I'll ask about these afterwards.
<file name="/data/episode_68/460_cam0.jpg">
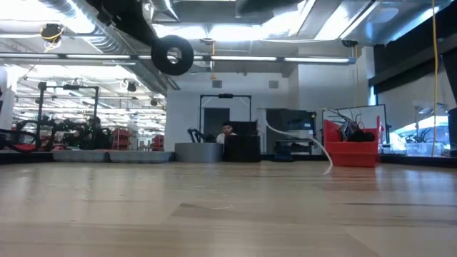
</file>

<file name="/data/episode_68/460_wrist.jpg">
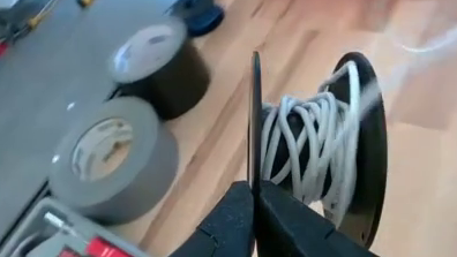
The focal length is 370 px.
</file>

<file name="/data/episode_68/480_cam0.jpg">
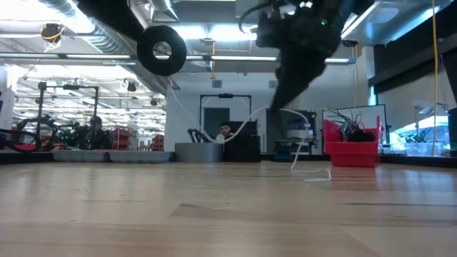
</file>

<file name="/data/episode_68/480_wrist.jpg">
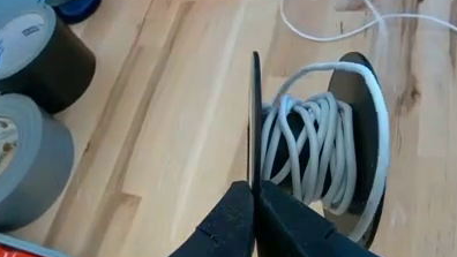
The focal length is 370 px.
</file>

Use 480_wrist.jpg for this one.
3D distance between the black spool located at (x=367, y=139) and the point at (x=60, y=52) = 37 centimeters
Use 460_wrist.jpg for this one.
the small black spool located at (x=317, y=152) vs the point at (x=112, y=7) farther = the point at (x=112, y=7)
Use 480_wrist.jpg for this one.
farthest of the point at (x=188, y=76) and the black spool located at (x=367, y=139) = the point at (x=188, y=76)
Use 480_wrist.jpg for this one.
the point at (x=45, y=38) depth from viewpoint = 38 centimeters
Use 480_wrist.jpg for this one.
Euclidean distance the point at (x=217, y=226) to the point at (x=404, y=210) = 24 centimeters
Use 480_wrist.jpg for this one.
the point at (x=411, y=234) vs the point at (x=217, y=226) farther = the point at (x=411, y=234)
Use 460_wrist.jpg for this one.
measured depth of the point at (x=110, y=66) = 44 centimeters
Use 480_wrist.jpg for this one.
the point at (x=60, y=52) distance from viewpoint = 40 centimeters
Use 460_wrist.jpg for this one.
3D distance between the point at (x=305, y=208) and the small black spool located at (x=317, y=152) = 4 centimeters
